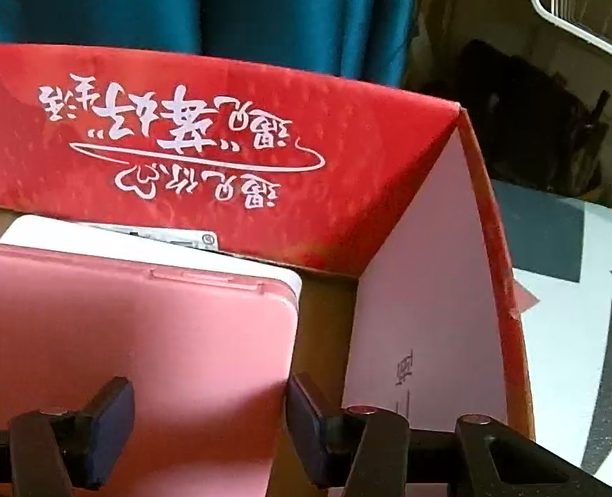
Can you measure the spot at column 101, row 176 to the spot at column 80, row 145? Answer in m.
0.02m.
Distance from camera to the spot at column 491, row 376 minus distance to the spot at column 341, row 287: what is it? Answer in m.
-0.16m.
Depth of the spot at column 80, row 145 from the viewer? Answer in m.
0.26m.
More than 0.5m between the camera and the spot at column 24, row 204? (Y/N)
N.
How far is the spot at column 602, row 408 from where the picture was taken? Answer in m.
0.27m.
